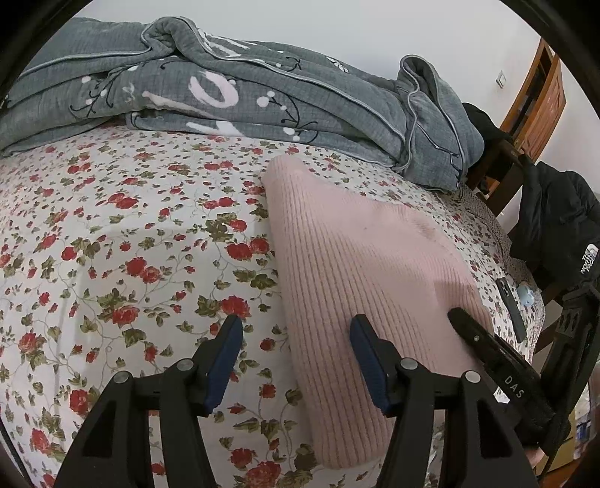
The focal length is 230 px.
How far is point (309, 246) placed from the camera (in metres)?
0.169

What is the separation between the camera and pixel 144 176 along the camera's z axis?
0.231 m

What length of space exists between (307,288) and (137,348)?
12.1 centimetres

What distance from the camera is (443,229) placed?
1.318 ft

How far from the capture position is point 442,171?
1.589ft

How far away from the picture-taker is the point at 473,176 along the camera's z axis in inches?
24.29

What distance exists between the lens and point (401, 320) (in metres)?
0.137

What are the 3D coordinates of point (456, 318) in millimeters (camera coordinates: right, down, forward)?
(139, 50, 163)

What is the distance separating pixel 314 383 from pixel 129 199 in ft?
0.814

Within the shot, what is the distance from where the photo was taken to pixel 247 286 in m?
0.180

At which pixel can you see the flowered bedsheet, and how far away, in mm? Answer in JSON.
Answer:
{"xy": [123, 240], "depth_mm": 164}

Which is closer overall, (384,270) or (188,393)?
(188,393)

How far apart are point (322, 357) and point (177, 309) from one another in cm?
10.3

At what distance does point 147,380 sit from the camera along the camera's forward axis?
2.48 inches

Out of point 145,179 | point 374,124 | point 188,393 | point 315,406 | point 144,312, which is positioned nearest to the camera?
point 188,393

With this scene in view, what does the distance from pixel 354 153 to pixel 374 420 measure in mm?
495

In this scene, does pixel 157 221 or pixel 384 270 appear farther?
pixel 157 221

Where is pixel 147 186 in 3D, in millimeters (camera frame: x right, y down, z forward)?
(-178, -88, 221)
